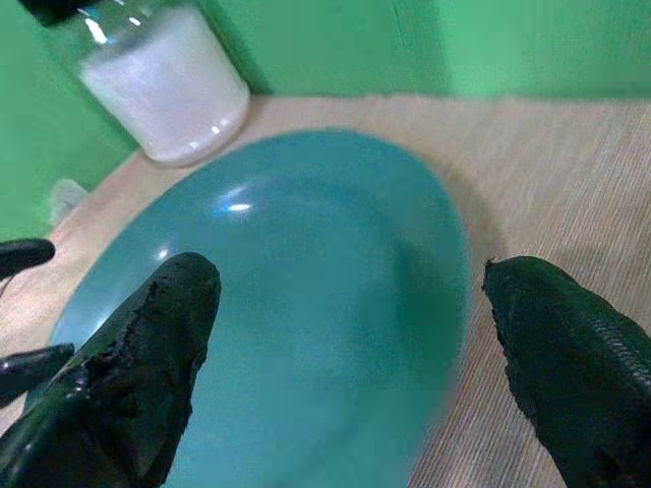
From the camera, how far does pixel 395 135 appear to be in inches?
10.40

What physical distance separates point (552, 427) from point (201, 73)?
0.321m

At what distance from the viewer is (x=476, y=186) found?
0.684 feet

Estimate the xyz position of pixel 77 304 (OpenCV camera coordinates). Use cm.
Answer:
(-15.1, 4.0, 25.0)

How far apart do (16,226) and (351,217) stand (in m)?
0.328

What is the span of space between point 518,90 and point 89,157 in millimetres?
366

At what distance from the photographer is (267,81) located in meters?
0.365

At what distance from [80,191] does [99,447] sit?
0.396m

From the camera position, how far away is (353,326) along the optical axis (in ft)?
0.574

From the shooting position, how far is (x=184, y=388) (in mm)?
76

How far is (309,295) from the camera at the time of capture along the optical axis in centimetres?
19.5

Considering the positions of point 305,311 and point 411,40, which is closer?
point 305,311

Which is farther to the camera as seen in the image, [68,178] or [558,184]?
[68,178]

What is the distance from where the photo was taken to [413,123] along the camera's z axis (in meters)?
0.263

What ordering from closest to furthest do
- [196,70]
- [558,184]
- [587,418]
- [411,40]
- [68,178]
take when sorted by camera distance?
[587,418]
[558,184]
[411,40]
[196,70]
[68,178]

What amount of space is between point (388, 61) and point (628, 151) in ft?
0.486

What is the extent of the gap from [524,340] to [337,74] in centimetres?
26.6

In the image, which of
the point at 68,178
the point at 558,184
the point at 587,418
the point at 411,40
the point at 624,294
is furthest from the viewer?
the point at 68,178

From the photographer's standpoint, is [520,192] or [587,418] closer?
[587,418]

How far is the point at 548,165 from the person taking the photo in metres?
0.199

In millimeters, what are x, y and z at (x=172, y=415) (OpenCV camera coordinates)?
(-27, 31, 72)

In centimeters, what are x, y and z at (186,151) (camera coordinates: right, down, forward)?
(-11.5, -7.2, 34.1)

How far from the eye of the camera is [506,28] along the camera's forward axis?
20.9 cm
